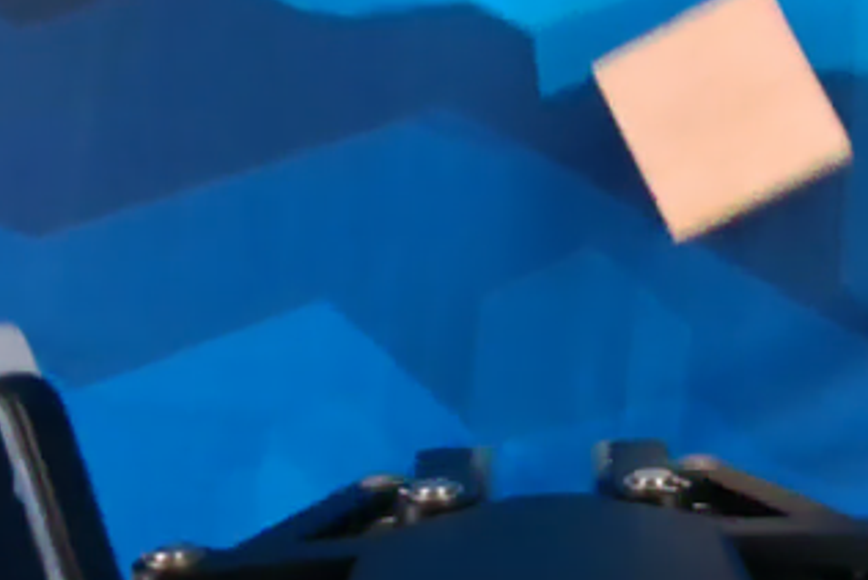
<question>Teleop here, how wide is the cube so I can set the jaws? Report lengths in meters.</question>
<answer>Around 0.060 metres across.</answer>
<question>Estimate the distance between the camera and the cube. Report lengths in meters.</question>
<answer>0.384 metres.</answer>
